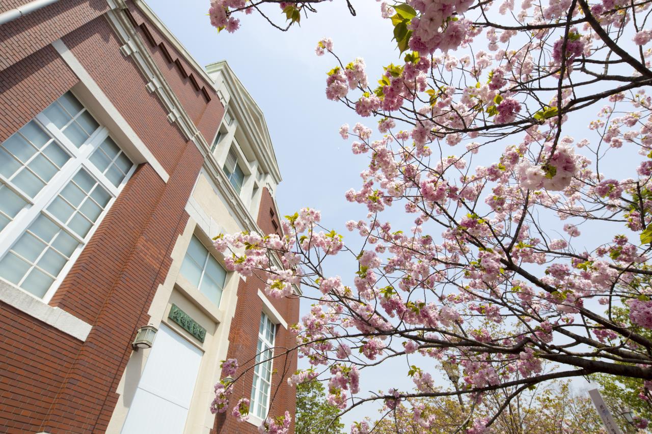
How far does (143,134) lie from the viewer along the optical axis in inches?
291

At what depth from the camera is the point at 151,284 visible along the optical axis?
6.55 metres

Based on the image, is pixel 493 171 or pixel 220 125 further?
pixel 220 125

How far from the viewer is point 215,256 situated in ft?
32.2

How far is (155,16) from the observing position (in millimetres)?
9383

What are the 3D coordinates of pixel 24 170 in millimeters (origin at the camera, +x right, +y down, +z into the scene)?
(-4730, -728, 4852)

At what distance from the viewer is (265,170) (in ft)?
52.4

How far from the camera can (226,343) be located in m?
9.06

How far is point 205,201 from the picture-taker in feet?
32.0

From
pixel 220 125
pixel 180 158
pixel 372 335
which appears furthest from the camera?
pixel 220 125

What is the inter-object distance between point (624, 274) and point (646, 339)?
6.69 ft

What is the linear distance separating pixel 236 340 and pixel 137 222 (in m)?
4.84

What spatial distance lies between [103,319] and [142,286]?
1030mm

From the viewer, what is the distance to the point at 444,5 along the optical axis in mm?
2221

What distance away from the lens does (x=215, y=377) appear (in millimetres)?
8062

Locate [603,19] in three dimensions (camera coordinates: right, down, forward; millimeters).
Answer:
(3948, -2820, 4398)

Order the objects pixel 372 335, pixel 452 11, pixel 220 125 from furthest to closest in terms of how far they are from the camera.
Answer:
pixel 220 125 → pixel 372 335 → pixel 452 11

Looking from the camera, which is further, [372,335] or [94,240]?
[94,240]

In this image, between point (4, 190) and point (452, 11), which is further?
point (4, 190)

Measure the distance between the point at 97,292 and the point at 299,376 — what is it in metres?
4.26

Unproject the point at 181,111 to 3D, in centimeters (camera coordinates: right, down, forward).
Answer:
(-421, -308, 902)

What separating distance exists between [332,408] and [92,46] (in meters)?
21.6

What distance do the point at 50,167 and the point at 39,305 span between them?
2344 mm
